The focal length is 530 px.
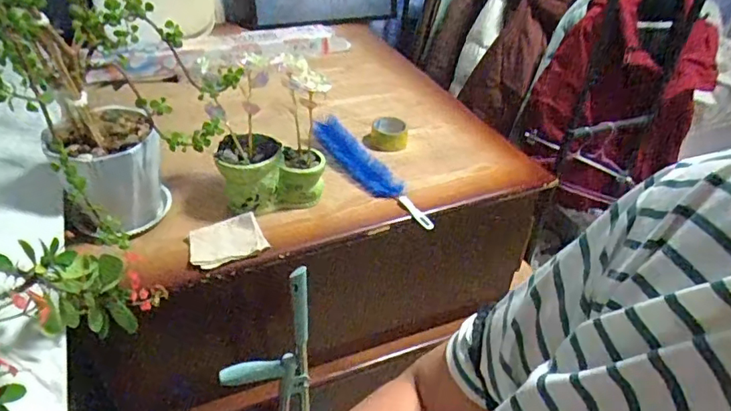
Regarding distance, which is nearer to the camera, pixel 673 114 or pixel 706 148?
pixel 673 114

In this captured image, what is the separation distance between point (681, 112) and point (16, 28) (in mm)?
1496

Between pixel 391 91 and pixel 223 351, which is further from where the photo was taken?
pixel 391 91

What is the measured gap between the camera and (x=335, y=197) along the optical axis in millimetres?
1050

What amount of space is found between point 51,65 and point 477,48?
3.619ft

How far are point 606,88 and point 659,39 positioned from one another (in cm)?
17.6

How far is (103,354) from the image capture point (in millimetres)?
1039

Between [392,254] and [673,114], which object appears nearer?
[392,254]

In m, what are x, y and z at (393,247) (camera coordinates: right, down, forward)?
(0.059, 0.087, 1.099)

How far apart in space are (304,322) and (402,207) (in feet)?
1.084

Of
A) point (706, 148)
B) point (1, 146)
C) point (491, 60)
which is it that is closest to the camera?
point (1, 146)

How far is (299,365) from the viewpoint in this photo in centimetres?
89.8

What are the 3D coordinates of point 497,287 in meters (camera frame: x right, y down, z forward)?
(0.329, 0.205, 1.315)

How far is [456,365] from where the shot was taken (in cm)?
35.6

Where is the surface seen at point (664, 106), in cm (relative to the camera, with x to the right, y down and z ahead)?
(78.1, -26.0, 137.6)

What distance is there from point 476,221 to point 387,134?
0.280 meters

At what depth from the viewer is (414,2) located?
1.885 m

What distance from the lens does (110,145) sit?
88.5 centimetres

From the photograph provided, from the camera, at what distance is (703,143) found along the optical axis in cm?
239.8

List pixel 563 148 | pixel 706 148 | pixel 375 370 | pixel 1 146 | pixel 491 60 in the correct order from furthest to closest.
1. pixel 706 148
2. pixel 491 60
3. pixel 563 148
4. pixel 375 370
5. pixel 1 146

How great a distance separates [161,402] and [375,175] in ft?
2.139

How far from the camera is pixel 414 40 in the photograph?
7.143 ft

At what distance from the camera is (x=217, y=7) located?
178.2 centimetres
